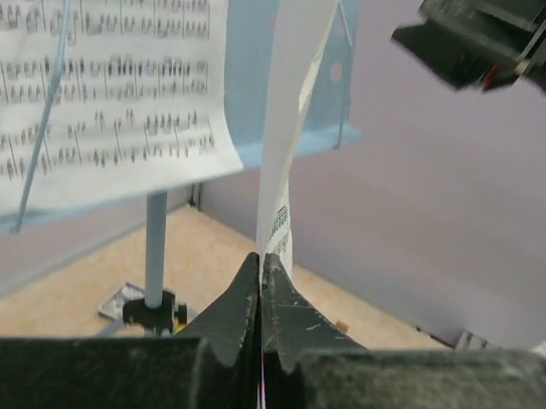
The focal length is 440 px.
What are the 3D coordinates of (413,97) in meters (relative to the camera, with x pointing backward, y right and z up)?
(-0.795, 0.255, 0.194)

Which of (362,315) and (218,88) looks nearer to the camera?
(218,88)

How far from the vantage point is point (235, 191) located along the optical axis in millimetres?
1114

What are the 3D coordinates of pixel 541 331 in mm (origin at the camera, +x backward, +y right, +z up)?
(-823, 506, -239)

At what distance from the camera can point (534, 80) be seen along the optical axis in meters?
0.360

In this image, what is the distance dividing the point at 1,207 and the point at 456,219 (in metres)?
0.780

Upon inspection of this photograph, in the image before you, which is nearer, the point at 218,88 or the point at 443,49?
the point at 218,88

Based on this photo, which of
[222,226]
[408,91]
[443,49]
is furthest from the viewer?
[222,226]

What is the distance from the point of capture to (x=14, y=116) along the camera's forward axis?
0.245 m

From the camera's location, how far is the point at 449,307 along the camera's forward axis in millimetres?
905

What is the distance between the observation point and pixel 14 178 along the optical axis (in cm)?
24.6

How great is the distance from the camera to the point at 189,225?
1.066m

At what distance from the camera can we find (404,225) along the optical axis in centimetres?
89.5

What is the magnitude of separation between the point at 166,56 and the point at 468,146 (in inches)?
24.90

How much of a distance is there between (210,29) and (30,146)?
153mm

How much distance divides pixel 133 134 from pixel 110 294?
60.6cm

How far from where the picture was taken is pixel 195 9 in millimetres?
308

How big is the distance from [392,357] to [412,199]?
34.48 inches

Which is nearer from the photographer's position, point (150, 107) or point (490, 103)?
point (150, 107)

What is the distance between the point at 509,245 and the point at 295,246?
464 mm

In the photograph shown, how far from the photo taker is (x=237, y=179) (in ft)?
3.601

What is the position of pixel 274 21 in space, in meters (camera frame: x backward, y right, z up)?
(-0.360, 0.001, 0.152)

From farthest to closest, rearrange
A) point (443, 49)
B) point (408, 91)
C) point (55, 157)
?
1. point (408, 91)
2. point (443, 49)
3. point (55, 157)
